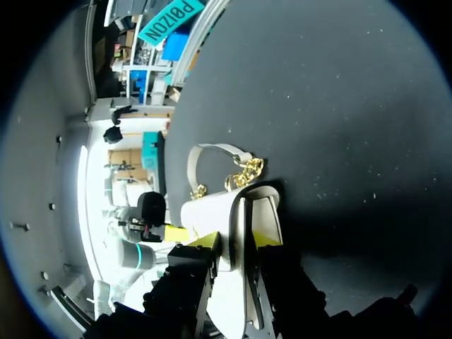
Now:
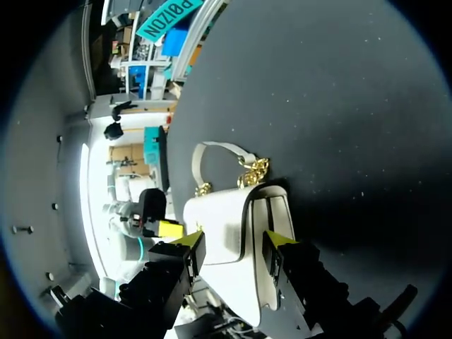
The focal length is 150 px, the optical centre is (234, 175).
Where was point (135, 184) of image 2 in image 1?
[133, 189]
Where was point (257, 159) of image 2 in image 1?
[253, 158]
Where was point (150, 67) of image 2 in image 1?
[151, 72]
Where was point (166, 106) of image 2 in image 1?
[166, 112]
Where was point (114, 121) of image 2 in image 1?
[114, 124]
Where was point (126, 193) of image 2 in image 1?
[123, 197]
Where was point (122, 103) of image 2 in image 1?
[122, 107]
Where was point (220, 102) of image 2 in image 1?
[217, 104]
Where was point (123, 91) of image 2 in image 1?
[124, 95]
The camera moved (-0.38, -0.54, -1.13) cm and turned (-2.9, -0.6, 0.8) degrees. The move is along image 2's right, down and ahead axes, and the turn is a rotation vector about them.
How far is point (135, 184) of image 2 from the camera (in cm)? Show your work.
In image 1: (133, 189)
Lens distortion: too large to triangulate
Estimated depth ≈ 194.3 cm
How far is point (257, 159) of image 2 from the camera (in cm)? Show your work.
In image 1: (253, 158)
Lens distortion: small
Corrected for the turn = (253, 158) rotated by (2.9, 0.6, -0.8) degrees = (254, 150)
Disparity in y = 150 − 159 = -9 px, too small to triangulate
Estimated depth ≈ 15.7 cm
